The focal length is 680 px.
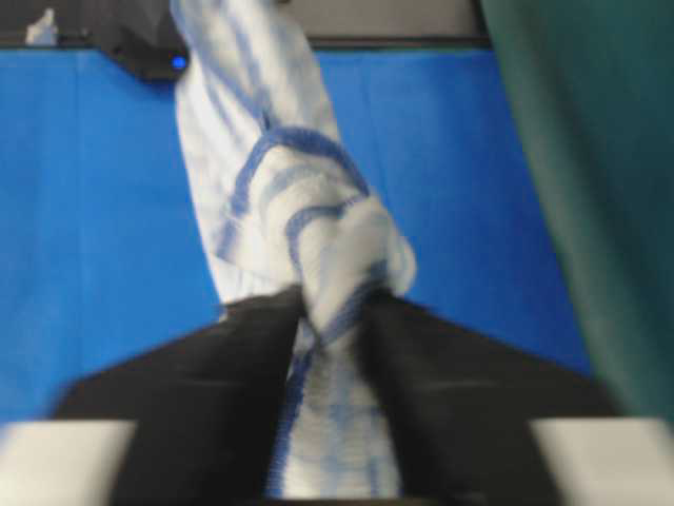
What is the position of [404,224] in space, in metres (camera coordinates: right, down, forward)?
(0.058, -0.031, 0.549)

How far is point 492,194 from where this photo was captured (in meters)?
0.568

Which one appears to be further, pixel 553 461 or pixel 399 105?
pixel 399 105

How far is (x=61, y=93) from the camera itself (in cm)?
54.0

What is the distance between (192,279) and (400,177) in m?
0.187

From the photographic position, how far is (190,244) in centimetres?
51.6

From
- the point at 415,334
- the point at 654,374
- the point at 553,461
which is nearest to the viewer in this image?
the point at 553,461

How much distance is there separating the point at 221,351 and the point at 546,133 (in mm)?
498

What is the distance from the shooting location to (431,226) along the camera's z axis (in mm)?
552

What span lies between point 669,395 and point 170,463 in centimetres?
46.0

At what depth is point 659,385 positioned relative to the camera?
467 mm

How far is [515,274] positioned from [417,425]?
0.486 metres

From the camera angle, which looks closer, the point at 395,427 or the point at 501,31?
the point at 395,427

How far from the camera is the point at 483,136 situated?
58.1 centimetres

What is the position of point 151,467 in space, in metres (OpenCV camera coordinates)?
(-0.020, 0.023, 0.077)

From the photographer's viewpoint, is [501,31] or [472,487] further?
[501,31]

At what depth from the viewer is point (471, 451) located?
0.077 meters

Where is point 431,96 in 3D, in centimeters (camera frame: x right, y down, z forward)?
(8.4, -14.2, 58.4)

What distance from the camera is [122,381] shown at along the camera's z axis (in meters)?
0.087

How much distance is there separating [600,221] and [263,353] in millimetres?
452

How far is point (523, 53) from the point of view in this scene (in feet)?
1.833

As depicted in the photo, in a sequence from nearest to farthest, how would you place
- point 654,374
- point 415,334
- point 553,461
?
point 553,461
point 415,334
point 654,374

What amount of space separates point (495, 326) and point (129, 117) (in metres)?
0.332
